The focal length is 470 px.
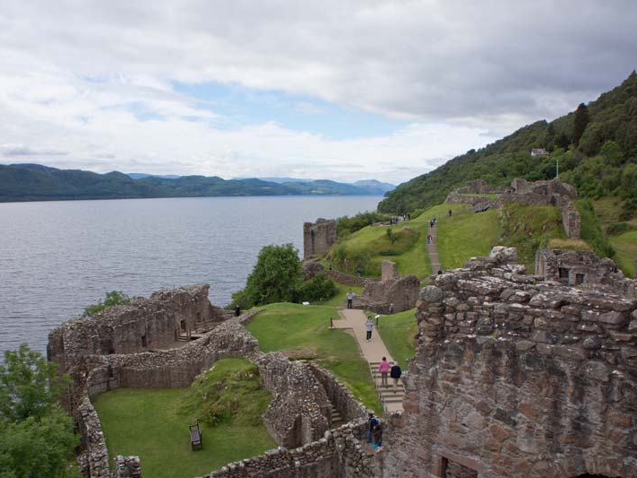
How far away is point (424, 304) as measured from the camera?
831 centimetres

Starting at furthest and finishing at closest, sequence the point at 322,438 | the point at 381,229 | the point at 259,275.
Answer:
the point at 381,229 → the point at 259,275 → the point at 322,438

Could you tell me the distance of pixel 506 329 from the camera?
24.1 ft

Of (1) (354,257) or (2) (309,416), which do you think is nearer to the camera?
(2) (309,416)

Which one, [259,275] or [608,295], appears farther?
[259,275]

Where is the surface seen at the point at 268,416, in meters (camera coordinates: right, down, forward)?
(-2.01, 7.09, 18.73)

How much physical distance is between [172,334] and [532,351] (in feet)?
93.6

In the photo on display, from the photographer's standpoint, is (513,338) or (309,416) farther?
(309,416)

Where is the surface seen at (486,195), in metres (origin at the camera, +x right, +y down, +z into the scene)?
(21.90, -5.58, 61.03)

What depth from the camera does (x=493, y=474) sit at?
24.9 feet

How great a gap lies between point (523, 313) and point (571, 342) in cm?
75

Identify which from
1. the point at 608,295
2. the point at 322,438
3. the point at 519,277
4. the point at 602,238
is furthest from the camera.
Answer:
the point at 602,238

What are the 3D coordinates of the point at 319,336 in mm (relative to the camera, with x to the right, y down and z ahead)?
(48, 5358, 25686)

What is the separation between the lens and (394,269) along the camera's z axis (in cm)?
4740

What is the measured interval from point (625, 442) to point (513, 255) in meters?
4.11

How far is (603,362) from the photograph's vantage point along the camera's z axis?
6.36 m

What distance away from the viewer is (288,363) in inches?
788

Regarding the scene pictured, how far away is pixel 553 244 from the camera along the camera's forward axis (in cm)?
3696

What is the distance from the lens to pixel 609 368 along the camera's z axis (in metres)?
6.31

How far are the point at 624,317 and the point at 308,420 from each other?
12.9 meters

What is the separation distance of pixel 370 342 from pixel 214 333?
9.11m

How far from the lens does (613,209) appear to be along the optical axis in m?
65.3

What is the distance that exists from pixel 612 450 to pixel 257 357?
709 inches
